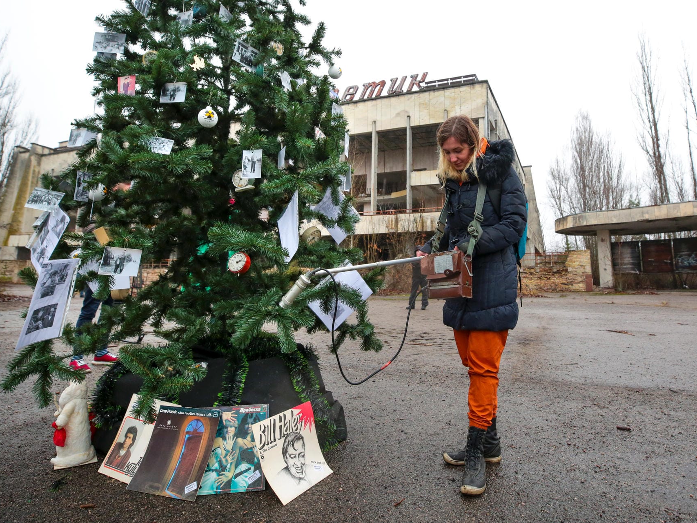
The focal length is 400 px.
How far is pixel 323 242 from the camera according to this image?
2484 mm

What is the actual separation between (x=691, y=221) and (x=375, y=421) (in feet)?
76.2

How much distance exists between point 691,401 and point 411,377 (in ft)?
7.33

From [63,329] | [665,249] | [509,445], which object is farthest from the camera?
[665,249]

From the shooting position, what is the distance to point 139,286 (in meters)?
2.58

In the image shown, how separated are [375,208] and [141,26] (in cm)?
2644

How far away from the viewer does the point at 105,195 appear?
2.25 meters

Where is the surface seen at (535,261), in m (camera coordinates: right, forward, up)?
(10.23, 21.90, 0.01)

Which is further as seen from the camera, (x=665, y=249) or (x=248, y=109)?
(x=665, y=249)

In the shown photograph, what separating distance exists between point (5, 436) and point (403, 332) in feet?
19.2

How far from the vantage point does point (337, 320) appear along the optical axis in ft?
7.22

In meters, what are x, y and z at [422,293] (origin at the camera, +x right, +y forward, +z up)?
(2.01, 10.85, -0.89)

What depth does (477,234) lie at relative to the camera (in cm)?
202

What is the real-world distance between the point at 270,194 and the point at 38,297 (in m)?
1.17

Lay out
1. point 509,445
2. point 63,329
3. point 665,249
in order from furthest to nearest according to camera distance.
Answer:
point 665,249 → point 509,445 → point 63,329

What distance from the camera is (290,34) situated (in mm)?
2503

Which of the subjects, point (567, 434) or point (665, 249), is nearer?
point (567, 434)

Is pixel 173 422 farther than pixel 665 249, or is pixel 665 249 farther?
pixel 665 249

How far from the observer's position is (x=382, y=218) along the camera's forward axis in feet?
79.6

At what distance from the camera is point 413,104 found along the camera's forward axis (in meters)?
29.1

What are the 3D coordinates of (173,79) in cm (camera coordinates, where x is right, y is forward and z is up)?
(-98, 220, 102)

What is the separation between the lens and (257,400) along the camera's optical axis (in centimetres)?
198

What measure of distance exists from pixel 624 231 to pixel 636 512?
982 inches
